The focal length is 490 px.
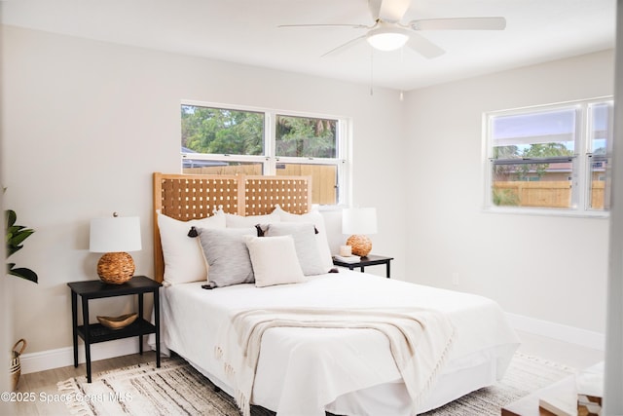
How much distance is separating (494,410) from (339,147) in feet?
10.5

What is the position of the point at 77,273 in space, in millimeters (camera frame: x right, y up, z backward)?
(-1790, -499, -3771)

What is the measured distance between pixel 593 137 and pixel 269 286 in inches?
120

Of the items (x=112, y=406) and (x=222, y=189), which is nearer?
(x=112, y=406)

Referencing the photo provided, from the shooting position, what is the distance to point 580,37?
12.1 ft

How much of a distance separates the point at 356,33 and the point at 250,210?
6.15ft

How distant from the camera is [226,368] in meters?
2.92

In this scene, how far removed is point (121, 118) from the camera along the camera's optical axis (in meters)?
3.94

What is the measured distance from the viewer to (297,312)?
2.95m

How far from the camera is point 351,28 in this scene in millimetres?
3572

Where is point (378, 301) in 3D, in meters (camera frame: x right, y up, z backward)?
(0.44, -0.62, -3.26)

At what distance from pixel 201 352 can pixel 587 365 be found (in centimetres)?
285

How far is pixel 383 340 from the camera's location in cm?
262

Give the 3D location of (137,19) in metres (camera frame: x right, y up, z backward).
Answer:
(-1.17, 1.27, -3.33)

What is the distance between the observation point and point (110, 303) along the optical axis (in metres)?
3.93

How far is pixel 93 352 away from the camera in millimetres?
3857

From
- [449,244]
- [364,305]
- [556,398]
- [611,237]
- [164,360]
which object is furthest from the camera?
[449,244]

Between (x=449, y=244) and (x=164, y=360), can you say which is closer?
(x=164, y=360)

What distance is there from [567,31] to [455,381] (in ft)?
8.47

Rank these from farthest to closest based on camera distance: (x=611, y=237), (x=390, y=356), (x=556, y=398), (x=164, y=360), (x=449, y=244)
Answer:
1. (x=449, y=244)
2. (x=164, y=360)
3. (x=390, y=356)
4. (x=556, y=398)
5. (x=611, y=237)

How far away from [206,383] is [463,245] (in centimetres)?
309

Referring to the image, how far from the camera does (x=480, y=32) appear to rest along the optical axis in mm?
3611

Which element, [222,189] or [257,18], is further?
[222,189]
